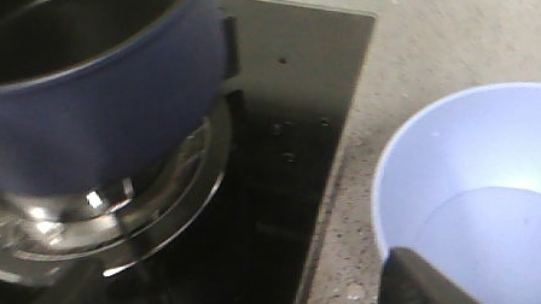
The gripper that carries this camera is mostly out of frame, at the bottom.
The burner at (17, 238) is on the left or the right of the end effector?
Left.
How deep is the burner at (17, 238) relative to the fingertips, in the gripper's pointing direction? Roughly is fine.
7 inches.
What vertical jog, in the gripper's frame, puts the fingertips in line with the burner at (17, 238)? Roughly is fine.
4 inches down.
